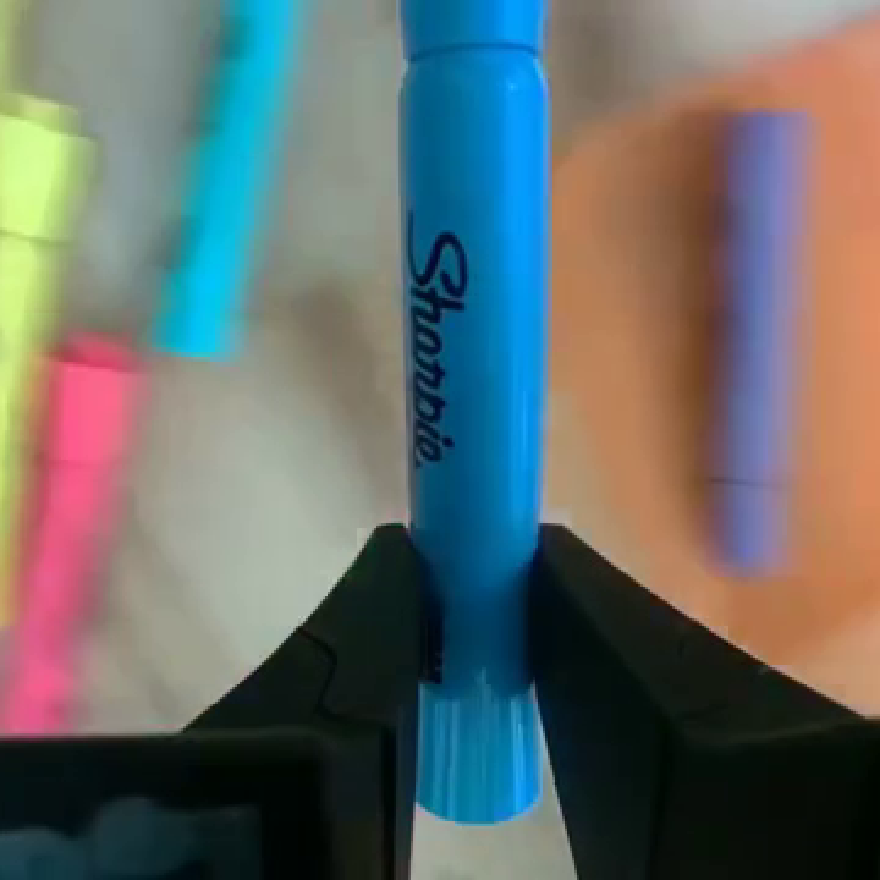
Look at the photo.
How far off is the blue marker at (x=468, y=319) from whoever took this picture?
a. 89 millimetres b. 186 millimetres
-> a.
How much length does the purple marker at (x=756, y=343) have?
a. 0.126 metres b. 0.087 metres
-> a.
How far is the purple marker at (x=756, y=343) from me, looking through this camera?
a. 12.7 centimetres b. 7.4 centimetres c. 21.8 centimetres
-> c.
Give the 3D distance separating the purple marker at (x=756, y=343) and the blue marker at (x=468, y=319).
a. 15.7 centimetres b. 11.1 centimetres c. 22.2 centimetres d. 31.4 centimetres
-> a.
